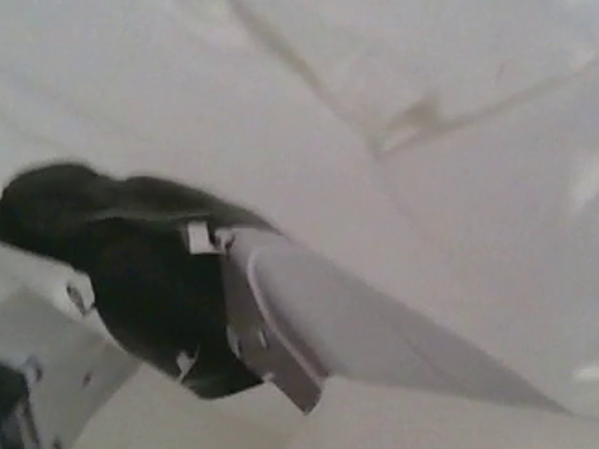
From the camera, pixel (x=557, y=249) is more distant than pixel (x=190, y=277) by 5.5 inches.
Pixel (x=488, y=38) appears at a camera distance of 11.2 inches.
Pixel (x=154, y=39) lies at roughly 9.5 inches from the camera.
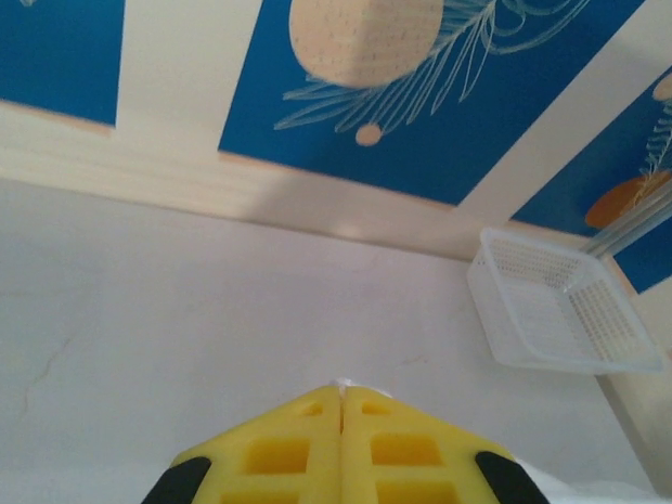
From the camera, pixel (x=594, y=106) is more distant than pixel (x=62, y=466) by 8.3 inches.
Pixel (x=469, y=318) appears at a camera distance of 30.5 inches.
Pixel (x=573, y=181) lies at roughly 29.1 inches from the camera.
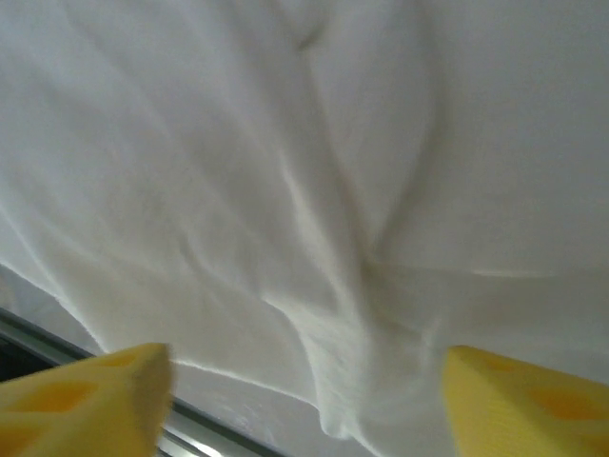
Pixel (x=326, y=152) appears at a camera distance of 4.9 inches.
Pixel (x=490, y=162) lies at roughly 4.0 inches from the camera.
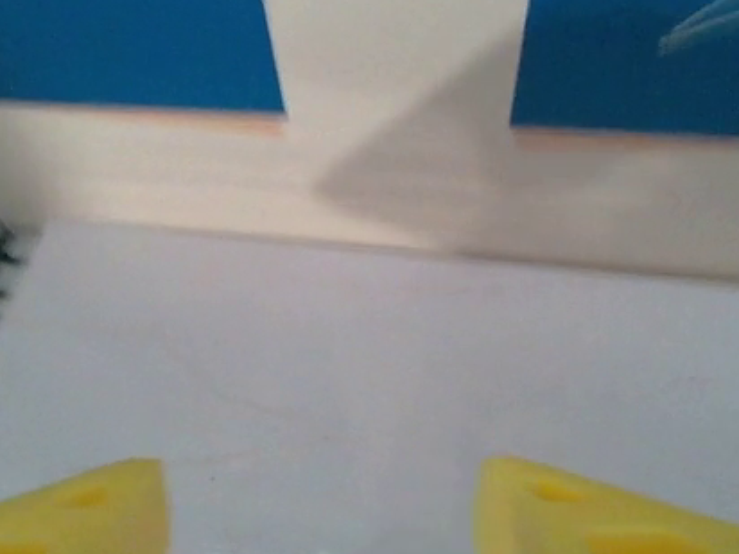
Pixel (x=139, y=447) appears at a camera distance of 16.9 inches.
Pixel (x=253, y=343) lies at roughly 18.2 inches from the camera.
